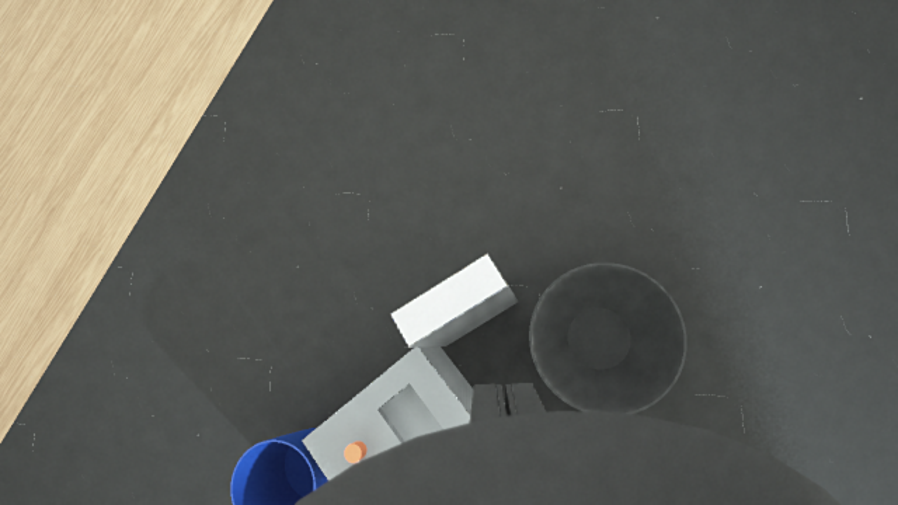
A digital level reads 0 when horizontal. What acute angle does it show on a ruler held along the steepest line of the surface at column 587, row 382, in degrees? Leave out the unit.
51
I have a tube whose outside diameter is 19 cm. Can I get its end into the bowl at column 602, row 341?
Nope.
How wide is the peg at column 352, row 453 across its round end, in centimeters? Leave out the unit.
1
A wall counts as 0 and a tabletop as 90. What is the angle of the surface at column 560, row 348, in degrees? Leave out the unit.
43
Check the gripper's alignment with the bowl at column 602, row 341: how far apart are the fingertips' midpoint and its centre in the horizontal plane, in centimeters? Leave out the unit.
5
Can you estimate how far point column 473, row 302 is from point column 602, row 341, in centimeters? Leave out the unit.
15
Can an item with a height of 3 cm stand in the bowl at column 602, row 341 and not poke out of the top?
Yep.
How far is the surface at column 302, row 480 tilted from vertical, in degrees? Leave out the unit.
90
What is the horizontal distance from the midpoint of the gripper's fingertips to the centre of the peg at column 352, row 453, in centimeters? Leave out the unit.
12
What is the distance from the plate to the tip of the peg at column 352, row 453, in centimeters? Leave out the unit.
1
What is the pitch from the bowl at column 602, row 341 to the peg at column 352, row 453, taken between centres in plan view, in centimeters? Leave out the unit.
18
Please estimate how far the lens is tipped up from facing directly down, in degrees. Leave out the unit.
14
